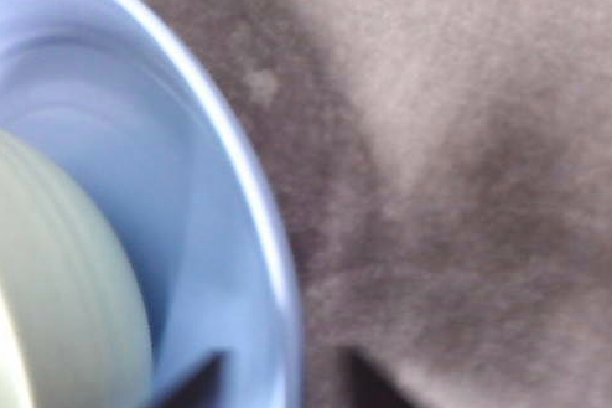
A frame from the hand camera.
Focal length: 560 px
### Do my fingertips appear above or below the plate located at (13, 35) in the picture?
below

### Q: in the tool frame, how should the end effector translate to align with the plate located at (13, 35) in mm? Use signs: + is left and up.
(74, 67)

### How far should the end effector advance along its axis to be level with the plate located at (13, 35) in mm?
58

